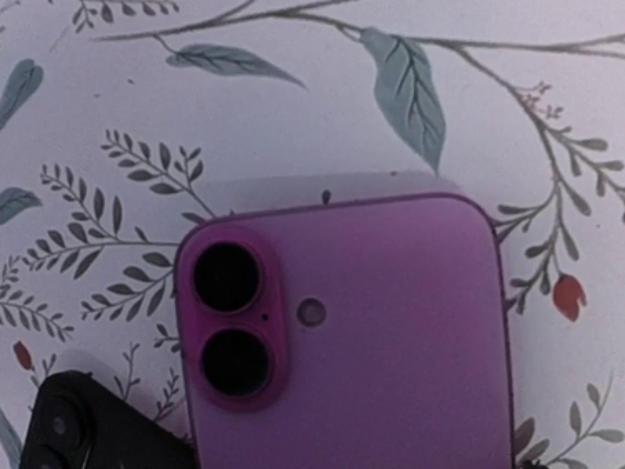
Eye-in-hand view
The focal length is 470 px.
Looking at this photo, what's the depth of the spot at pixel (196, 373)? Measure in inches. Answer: 3.7 inches
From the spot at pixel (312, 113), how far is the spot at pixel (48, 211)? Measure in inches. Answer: 3.3 inches
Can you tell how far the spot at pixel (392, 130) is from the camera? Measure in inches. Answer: 4.3 inches
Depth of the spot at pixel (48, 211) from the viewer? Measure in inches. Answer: 5.0 inches
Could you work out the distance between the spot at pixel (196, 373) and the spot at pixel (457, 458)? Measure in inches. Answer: 2.3 inches
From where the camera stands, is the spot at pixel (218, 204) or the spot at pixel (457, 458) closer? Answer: the spot at pixel (457, 458)
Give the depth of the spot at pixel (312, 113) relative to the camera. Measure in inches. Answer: 4.4 inches
